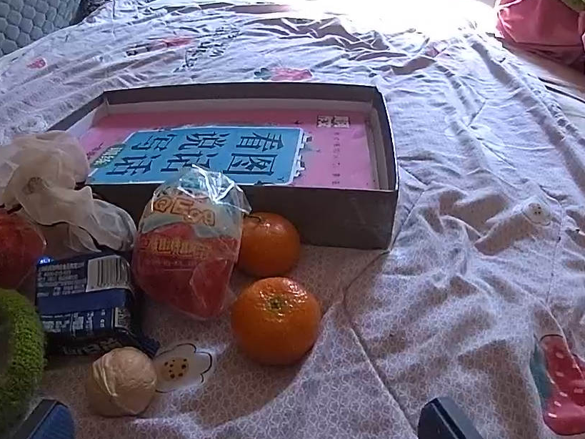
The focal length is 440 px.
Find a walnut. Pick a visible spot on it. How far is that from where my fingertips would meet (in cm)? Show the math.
Where the fingertips would meet: pixel (253, 400), depth ~ 12.9 cm
Walnut: pixel (120, 382), depth ~ 16.9 cm
Forward = object depth - fingertip depth = 16.9 - 12.9 = 4.0 cm
Right of the fingertips ~ -5.3 cm
Down from the fingertips ~ 0.5 cm
Total distance = sqrt(forward**2 + right**2 + down**2) = sqrt(4.0**2 + (-5.3)**2 + 0.5**2) = 6.7 cm
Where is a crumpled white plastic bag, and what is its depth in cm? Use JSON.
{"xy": [50, 179], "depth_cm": 20.1}
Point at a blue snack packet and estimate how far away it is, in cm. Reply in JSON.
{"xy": [83, 297], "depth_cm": 20.9}
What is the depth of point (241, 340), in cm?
19.5
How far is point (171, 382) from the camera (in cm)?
19.8
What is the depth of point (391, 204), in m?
0.234
